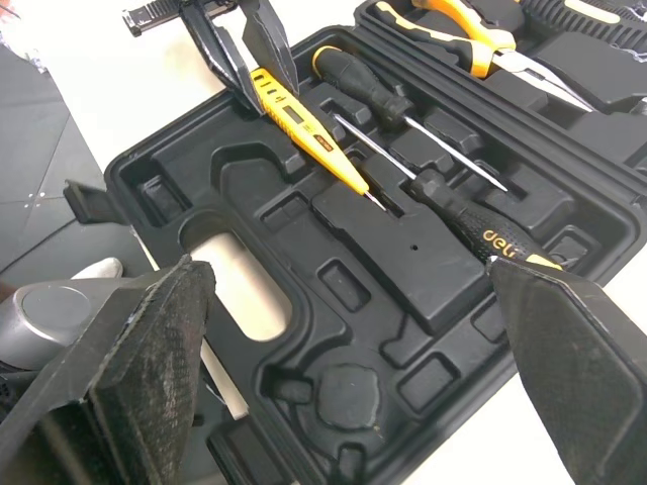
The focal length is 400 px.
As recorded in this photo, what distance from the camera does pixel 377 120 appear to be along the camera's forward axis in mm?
246

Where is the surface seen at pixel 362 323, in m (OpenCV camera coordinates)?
(0.018, 0.040, 0.191)

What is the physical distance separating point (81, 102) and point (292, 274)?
26.3 cm

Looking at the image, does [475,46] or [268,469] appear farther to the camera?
[475,46]

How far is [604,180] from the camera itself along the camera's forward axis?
0.647 feet

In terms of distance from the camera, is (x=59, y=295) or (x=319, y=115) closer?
(x=319, y=115)

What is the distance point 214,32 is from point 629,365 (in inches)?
10.02

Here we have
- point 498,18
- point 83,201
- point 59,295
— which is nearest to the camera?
point 83,201

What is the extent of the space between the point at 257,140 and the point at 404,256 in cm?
11.6

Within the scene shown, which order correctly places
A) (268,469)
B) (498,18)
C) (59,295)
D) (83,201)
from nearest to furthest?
(268,469) → (83,201) → (498,18) → (59,295)

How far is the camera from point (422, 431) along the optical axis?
0.155 meters

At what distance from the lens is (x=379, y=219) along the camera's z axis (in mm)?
208

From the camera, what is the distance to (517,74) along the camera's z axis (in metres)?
0.243

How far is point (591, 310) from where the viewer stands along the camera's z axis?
6.6cm

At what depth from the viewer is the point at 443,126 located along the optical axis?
23.0 cm

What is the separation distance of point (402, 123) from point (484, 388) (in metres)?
0.153

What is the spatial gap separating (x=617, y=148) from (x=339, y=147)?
0.490 ft

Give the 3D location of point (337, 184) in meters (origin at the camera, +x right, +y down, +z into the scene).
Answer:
(0.007, -0.031, 0.221)

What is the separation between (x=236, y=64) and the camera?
23.9 cm

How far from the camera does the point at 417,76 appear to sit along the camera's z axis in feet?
0.800

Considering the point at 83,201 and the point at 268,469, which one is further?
the point at 83,201

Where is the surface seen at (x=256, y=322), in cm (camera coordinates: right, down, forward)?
(-3.6, 4.4, 20.9)

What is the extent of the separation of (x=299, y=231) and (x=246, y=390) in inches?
3.50
